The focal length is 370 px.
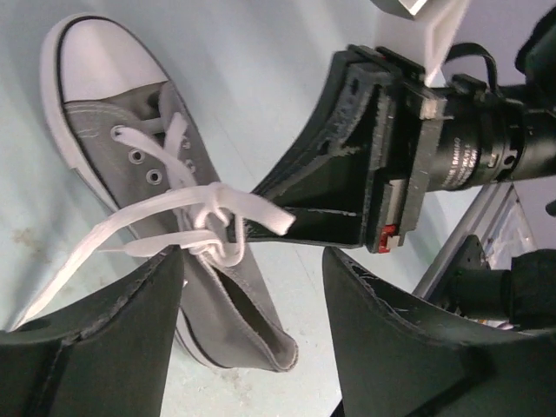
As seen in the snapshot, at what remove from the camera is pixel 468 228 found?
22.20 inches

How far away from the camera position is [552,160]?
0.208 m

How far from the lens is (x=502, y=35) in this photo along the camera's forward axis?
1.935ft

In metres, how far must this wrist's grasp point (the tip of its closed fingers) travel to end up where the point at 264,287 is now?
0.114

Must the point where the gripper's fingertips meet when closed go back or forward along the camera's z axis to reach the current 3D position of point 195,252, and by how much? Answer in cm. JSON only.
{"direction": "forward", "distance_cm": 6.5}

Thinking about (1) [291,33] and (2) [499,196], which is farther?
(2) [499,196]

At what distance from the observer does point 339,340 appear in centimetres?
12.3

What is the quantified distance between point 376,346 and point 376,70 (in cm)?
12.8

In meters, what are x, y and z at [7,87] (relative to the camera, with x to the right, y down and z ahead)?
(-0.165, -0.074, 0.216)

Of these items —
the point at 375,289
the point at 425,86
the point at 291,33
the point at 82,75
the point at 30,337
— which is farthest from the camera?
the point at 291,33

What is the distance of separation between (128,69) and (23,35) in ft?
0.244

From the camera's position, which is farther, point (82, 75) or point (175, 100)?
point (175, 100)

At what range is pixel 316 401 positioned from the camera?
1.095 ft

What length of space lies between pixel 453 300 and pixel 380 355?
0.445m

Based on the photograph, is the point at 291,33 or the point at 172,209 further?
the point at 291,33

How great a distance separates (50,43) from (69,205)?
0.096 m

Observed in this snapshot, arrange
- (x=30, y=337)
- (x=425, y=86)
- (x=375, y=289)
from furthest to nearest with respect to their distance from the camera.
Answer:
(x=425, y=86)
(x=375, y=289)
(x=30, y=337)

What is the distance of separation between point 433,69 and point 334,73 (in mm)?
49

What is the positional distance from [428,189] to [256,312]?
0.129 metres

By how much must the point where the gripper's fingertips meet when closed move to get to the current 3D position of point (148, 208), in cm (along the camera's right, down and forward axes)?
(-6.1, -1.8, 5.6)

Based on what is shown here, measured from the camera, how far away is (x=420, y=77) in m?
0.174

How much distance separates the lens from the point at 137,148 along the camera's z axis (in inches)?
8.18

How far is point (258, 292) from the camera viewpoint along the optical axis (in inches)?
9.78

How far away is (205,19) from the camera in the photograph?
1.054 ft

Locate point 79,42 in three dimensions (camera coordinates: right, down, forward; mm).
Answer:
(-115, -96, 209)

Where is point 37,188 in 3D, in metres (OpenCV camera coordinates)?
(-0.147, -0.012, 0.219)

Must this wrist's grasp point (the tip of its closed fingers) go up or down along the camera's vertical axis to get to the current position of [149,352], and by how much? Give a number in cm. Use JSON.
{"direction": "down", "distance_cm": 2.2}
